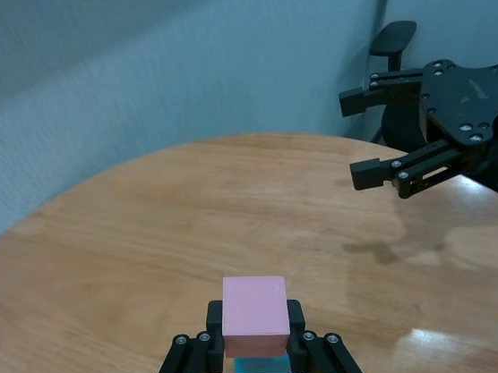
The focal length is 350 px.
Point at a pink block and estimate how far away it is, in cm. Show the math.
Pixel: (255, 311)
Endpoints: (256, 276), (256, 356)
Size in the image = 356 - 276 = 80 px
Physical size ~ 3.7 cm
Depth = focal length * physical size / size in the image = 350 * 3.7 / 80 = 16.2 cm
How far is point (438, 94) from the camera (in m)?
0.224
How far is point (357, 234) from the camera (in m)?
0.316
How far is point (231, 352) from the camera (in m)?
0.166
